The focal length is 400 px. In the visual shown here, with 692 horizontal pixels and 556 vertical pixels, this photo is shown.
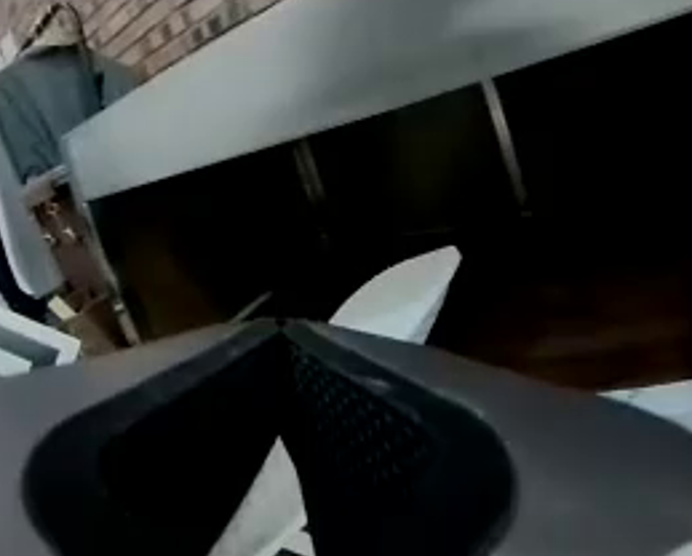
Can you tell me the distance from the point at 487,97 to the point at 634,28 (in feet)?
1.491

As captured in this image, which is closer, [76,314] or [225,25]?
[76,314]

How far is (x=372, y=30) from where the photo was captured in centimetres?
17.4

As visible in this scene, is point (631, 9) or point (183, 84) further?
point (183, 84)

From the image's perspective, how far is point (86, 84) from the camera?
0.757 meters

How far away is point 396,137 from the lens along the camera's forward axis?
64.6 centimetres

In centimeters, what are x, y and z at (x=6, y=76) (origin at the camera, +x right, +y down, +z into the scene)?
(-77.6, -39.5, 64.8)

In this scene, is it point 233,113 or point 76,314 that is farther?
point 76,314

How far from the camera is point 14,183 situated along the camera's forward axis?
68.7 cm

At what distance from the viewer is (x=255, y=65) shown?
21.2cm

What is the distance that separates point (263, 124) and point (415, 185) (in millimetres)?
479

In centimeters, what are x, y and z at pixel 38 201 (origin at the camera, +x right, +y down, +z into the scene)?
(-42.4, -7.5, 46.9)

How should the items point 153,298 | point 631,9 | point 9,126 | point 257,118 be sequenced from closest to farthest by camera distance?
point 631,9 → point 257,118 → point 153,298 → point 9,126

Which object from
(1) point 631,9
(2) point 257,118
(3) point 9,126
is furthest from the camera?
(3) point 9,126

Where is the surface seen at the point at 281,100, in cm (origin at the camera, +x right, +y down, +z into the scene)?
(-3.7, -10.2, 21.8)

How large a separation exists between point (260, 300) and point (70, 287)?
33.0cm

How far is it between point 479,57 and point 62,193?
50.7 cm

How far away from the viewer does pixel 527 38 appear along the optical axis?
14.9 cm

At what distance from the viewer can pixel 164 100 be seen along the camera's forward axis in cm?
26.1

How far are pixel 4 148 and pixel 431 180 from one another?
0.882 meters

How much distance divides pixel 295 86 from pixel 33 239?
0.811 metres

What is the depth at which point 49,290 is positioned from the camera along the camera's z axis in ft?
2.495

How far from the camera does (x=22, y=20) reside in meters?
1.171
